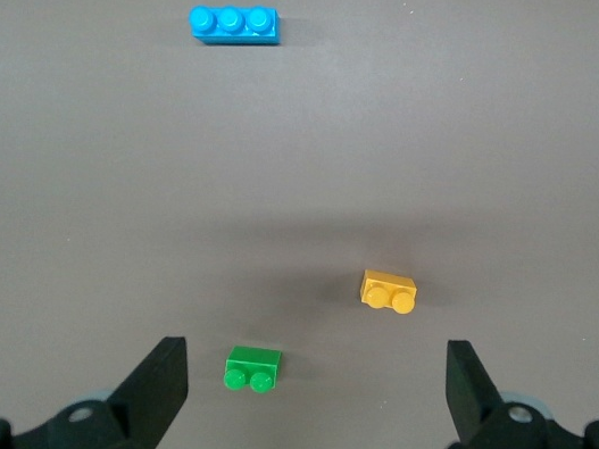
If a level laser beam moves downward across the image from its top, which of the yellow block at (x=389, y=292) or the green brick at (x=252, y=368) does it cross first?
the yellow block
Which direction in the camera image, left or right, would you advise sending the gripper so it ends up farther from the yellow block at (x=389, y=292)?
left
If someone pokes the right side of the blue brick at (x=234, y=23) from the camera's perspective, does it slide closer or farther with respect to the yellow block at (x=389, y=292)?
farther
